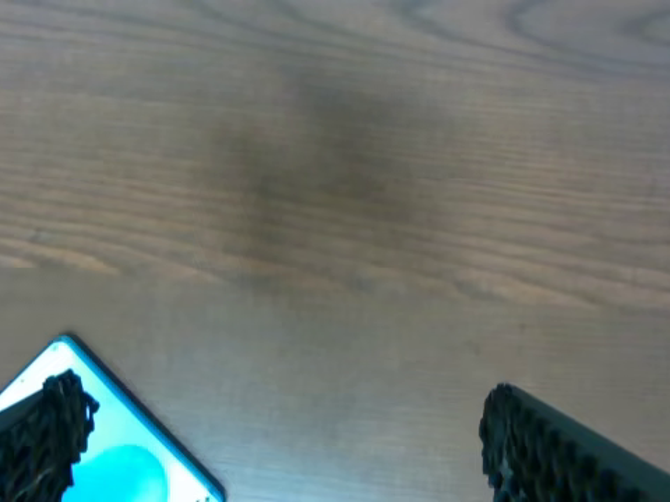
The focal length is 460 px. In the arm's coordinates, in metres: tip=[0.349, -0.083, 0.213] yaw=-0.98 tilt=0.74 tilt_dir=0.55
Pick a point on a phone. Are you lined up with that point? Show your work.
Phone: at (137, 467)
Where the gripper would land, going straight down: (270, 390)
Error right in the picture: about -0.082 m
Error up in the picture: about -0.047 m
Picture right, in the arm's axes = (cos(yaw), sin(yaw)) = (cos(-0.98), sin(-0.98)) = (0.557, -0.830)
Picture up, in the arm's axes = (-sin(yaw), cos(yaw)) = (0.830, 0.557)
Move = error right * picture right + error up * picture up = -0.082 * (0.557, -0.830) + (-0.047) * (0.830, 0.557) = (-0.085, 0.042) m
Goal = tip + move = (0.349, -0.083) + (-0.085, 0.042) = (0.264, -0.041) m
Distance to move = sqrt((-0.085)^2 + 0.042^2) = 0.095 m
Lined up (within 0.02 m)? 0.095 >= 0.02, so no
